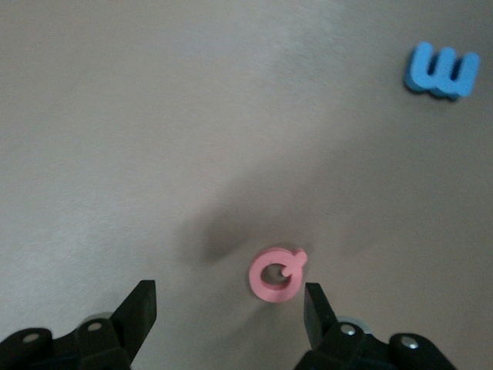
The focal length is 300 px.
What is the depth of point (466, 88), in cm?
16.8
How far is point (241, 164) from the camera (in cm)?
18.0
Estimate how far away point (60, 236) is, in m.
0.183
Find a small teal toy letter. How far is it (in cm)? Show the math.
Pixel: (447, 76)
Opposite edges: (409, 64), (475, 79)
Span in pixels = sqrt((475 - 409)^2 + (79 - 64)^2) = 68 px
Physical span ≈ 3.8 cm
Distance = focal length * physical span / span in pixels = 300 * 3.8 / 68 = 16.8 cm
